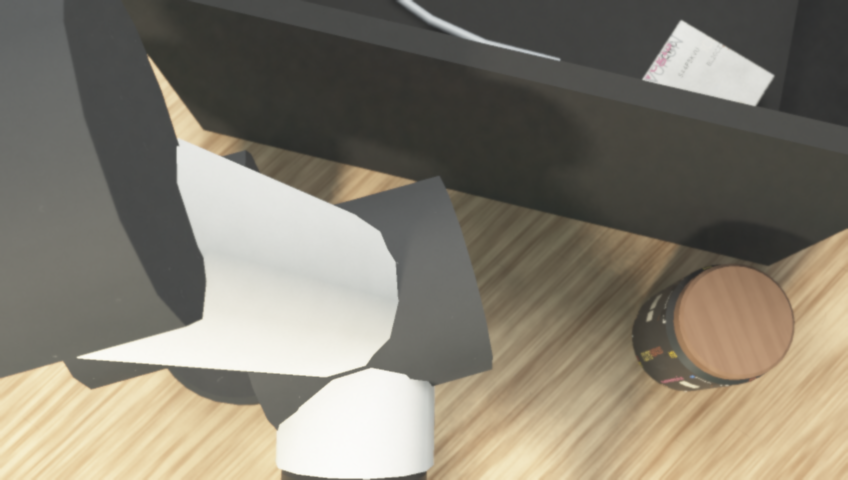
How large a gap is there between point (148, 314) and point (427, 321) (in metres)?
0.179

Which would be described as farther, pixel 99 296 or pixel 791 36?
pixel 791 36

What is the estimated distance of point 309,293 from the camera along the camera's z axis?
11.66 inches

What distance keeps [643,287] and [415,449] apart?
0.289 meters

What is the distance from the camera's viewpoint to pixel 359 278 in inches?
12.86

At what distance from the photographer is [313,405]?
36.6 centimetres

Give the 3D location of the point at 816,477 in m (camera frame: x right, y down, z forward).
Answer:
(0.254, 0.154, 0.589)

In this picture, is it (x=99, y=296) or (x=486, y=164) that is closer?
(x=99, y=296)

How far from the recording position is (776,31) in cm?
64.9

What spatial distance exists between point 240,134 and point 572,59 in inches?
9.38

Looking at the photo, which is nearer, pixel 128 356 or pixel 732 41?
pixel 128 356

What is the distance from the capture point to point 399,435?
14.47 inches

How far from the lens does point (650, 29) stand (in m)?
0.649

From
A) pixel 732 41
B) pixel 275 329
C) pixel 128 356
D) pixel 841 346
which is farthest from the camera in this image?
pixel 732 41

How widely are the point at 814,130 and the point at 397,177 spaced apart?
11.63 inches

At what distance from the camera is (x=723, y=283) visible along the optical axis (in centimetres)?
50.1

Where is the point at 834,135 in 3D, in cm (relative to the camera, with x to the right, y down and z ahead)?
(18.3, -4.7, 40.6)

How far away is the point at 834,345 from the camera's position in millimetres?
606

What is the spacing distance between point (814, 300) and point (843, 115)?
15.1 centimetres

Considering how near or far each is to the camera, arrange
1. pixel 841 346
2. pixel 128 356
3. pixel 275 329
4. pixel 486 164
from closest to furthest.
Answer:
1. pixel 128 356
2. pixel 275 329
3. pixel 486 164
4. pixel 841 346

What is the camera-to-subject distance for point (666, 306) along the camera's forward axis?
0.521m

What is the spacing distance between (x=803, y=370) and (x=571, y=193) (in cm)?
20.0

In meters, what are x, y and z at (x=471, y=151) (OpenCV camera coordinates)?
(0.028, -0.052, 0.534)
